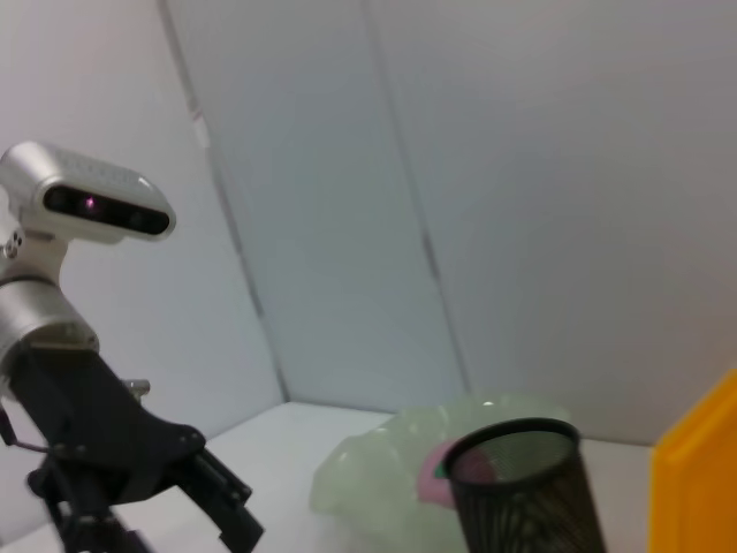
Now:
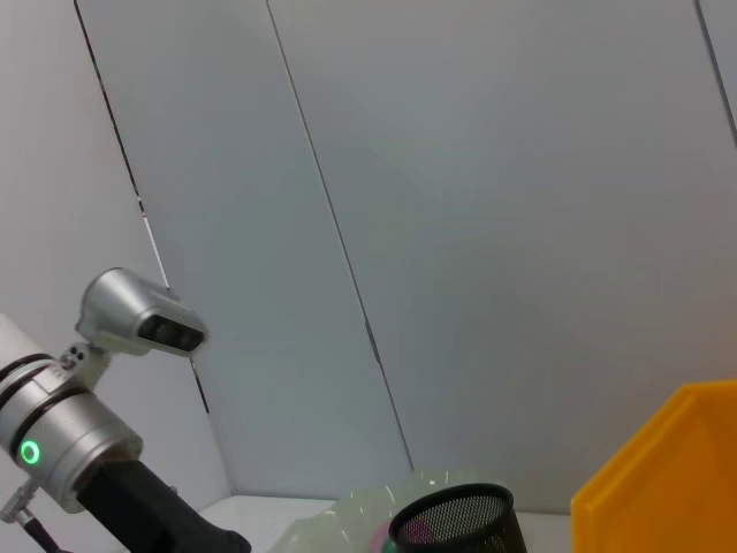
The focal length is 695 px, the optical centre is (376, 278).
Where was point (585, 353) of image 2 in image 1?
[668, 275]
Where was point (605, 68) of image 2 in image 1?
out of view
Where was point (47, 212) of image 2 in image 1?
[93, 112]
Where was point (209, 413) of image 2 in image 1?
[261, 316]
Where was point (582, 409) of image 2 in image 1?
[659, 337]
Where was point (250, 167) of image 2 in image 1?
[299, 63]
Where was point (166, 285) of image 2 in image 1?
[217, 190]
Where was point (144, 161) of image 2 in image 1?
[190, 57]
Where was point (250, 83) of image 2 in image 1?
out of view
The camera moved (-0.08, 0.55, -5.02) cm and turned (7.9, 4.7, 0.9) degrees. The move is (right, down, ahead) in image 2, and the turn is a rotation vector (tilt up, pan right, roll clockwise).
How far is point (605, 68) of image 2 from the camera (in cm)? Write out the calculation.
Match in image 1: out of view, so can't triangulate
Depth ≈ 51.2 cm
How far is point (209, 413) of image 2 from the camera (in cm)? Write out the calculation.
Match in image 1: (261, 316)
Lens distortion: small
With the camera's turn undone = (261, 316) rotated by (-7.9, -4.7, -0.9) degrees = (200, 417)
Parallax in x = 200 - 209 = -9 px, too small to triangulate
Depth ≈ 104.1 cm
